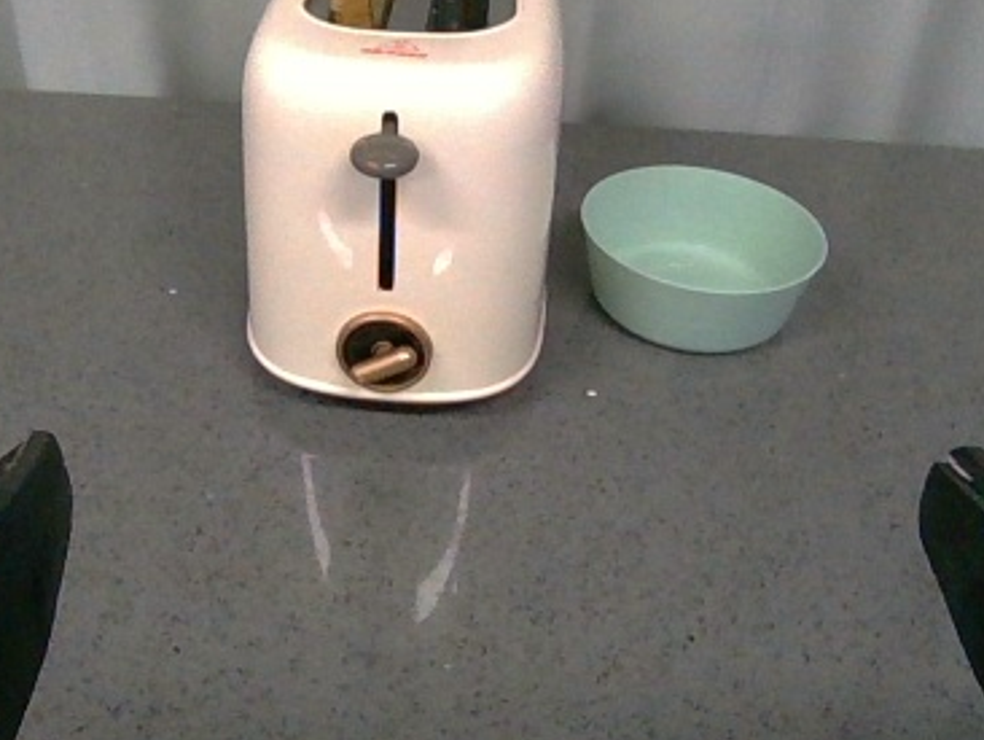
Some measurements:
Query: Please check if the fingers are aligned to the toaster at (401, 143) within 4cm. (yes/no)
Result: no
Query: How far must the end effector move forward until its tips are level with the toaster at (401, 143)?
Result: approximately 273mm
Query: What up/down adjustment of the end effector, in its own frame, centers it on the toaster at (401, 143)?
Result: 89mm down
